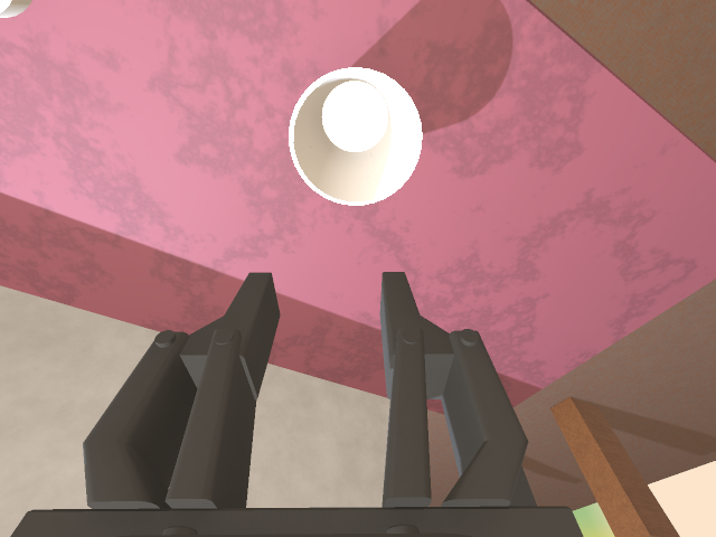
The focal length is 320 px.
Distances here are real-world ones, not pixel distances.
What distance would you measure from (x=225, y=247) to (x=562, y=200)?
0.366 metres

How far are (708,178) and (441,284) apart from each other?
0.281 m

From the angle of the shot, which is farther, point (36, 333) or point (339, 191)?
point (36, 333)

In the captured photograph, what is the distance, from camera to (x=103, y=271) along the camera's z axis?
15.00 inches

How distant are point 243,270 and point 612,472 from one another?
233.6cm

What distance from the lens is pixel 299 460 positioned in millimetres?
626

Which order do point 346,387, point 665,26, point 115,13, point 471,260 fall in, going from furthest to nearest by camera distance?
point 665,26, point 346,387, point 471,260, point 115,13

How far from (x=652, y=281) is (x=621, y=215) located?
0.128 m

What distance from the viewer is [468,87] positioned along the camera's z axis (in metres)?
0.268

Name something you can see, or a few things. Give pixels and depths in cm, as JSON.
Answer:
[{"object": "cup", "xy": [355, 135], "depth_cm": 28.6}]

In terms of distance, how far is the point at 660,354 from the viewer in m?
1.838

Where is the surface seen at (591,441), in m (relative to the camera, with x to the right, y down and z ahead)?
(1.382, 1.024, 1.897)

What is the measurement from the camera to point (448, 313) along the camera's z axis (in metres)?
0.433

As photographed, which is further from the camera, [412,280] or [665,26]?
[665,26]

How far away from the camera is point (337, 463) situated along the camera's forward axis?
0.657 metres

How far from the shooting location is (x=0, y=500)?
0.415 meters

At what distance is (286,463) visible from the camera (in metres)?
0.611

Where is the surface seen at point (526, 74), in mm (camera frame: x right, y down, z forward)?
(138, -159, 262)
